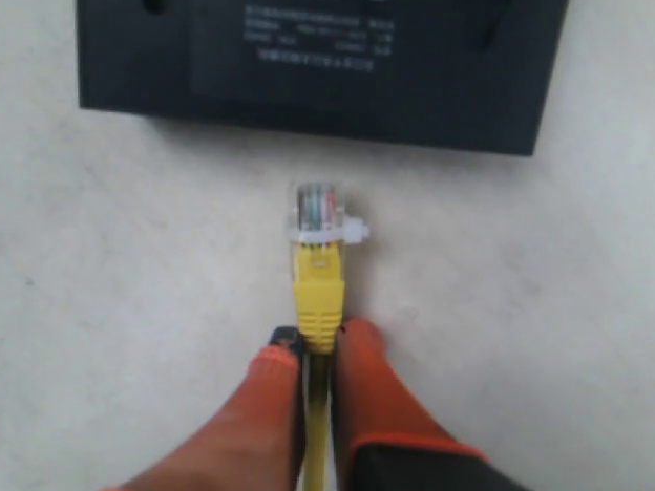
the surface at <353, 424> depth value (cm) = 7.9
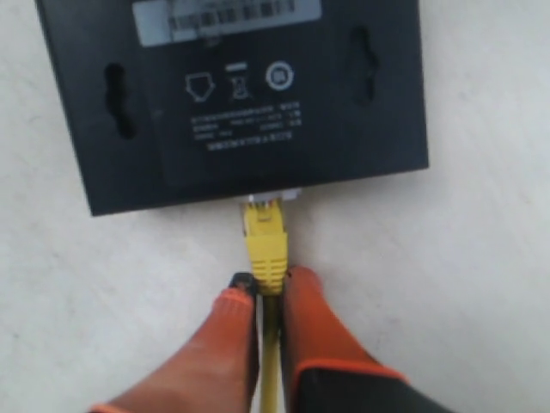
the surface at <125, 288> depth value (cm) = 13.4
